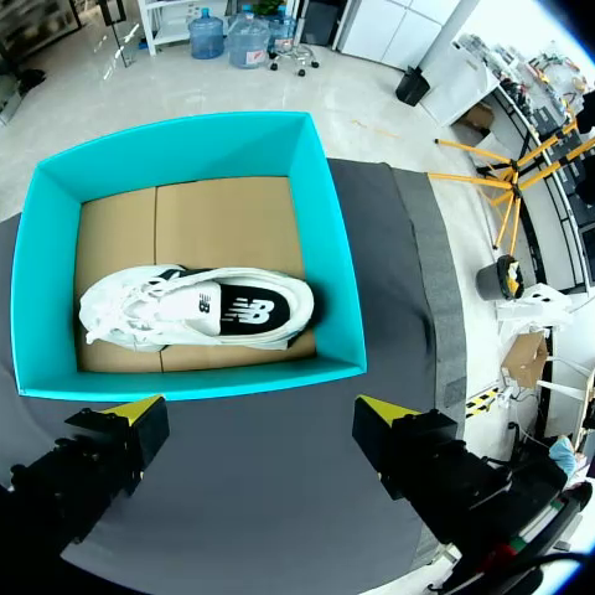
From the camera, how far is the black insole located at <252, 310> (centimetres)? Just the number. 30.2
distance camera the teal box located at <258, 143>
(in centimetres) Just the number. 29.4
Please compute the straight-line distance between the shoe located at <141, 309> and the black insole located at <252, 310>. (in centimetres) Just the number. 12.5
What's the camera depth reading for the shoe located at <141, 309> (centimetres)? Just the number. 25.5
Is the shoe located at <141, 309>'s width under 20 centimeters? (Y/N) Y.
